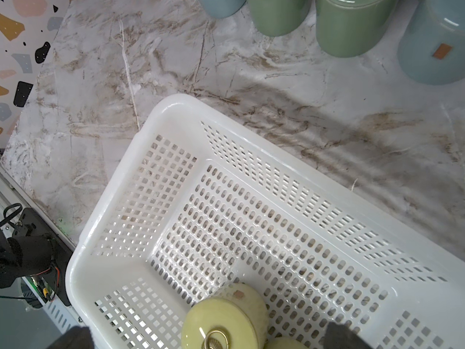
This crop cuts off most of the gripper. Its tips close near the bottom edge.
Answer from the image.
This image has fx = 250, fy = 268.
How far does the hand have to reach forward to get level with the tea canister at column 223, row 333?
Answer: 8.9 centimeters
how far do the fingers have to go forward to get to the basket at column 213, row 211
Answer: 24.1 centimeters
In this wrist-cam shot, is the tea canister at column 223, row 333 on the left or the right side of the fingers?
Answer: right
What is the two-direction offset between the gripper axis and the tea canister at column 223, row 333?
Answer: 1.2 centimeters right and 11.9 centimeters down
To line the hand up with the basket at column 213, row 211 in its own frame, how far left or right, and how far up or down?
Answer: 0.3 centimeters right and 8.5 centimeters down
